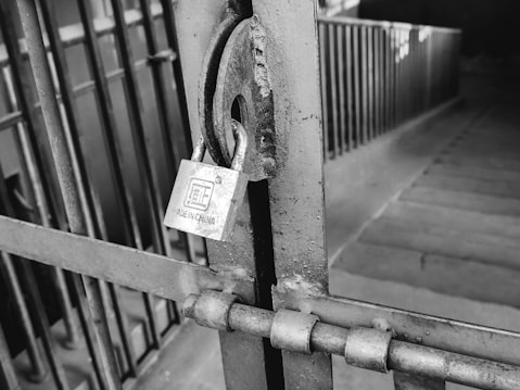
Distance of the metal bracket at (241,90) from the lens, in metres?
0.427 m
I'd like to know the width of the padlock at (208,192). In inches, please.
1.8 in
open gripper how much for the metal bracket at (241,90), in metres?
0.049 m
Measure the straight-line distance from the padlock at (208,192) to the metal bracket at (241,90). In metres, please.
0.075 m
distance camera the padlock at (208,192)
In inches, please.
15.9 in
